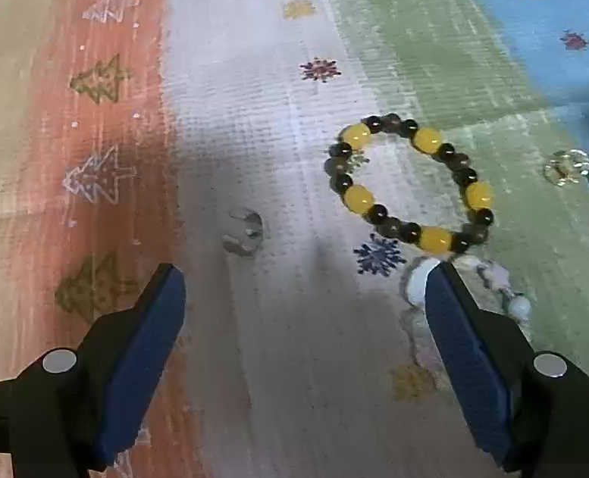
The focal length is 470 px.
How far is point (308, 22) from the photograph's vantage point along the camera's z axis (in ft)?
0.908

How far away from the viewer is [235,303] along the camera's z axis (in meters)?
0.204

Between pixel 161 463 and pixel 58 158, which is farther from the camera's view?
pixel 58 158

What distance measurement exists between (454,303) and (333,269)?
0.113 meters

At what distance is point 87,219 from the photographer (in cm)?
22.2

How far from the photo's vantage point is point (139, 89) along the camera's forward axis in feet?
0.839

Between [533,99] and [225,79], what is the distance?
188mm

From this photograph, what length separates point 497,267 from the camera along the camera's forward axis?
20.4 cm

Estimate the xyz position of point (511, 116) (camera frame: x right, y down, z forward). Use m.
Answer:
(0.127, -0.068, 0.244)

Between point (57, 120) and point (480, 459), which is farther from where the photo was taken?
point (57, 120)

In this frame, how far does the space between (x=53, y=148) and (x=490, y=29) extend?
291 mm

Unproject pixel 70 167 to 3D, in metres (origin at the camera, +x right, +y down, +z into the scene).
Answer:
(-0.124, -0.035, 0.234)

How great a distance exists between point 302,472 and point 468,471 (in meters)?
0.069

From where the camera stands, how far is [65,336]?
7.69 inches

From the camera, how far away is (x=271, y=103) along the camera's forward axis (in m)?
0.249

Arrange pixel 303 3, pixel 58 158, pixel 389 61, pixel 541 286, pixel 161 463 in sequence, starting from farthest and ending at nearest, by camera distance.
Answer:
pixel 303 3
pixel 389 61
pixel 58 158
pixel 541 286
pixel 161 463

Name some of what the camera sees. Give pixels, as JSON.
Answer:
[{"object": "yellow-beaded bracelet", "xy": [410, 183]}]

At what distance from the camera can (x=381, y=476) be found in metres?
0.171
